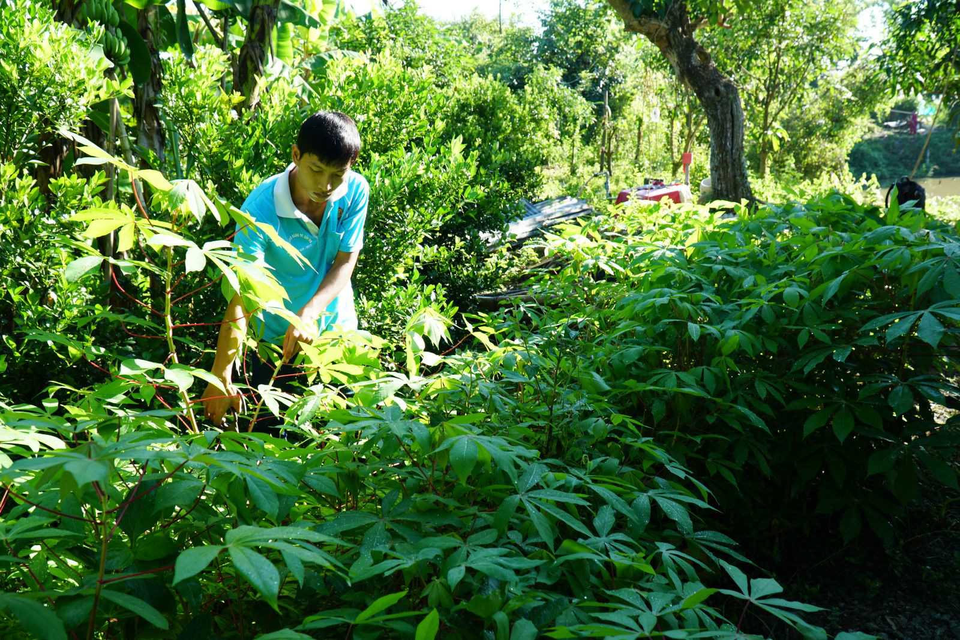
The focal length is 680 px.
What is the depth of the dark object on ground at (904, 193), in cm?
469.9
